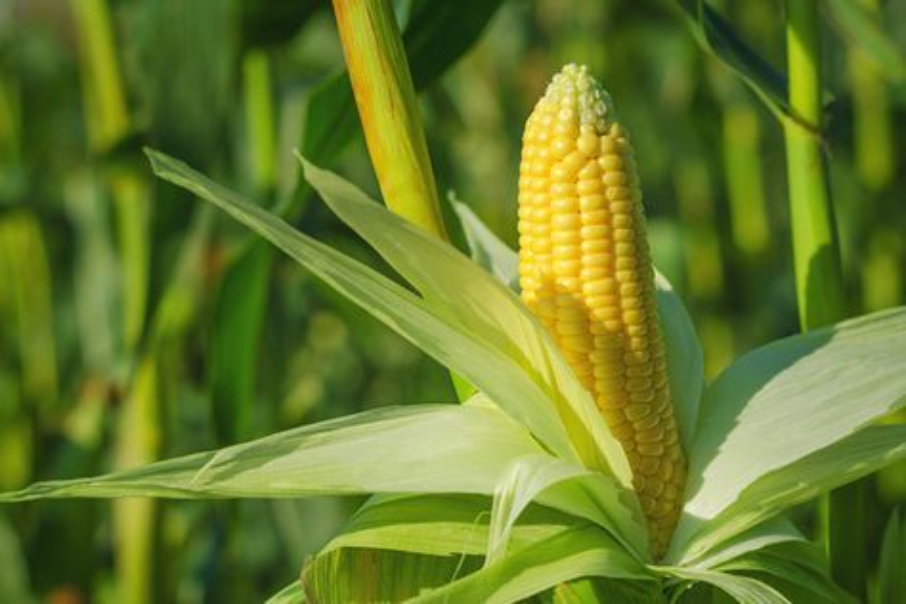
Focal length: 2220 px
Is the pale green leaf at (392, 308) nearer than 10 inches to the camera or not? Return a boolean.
false
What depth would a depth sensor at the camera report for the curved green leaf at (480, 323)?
30 inches
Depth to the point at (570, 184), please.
31 inches
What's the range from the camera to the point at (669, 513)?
31 inches
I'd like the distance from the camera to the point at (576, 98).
31 inches
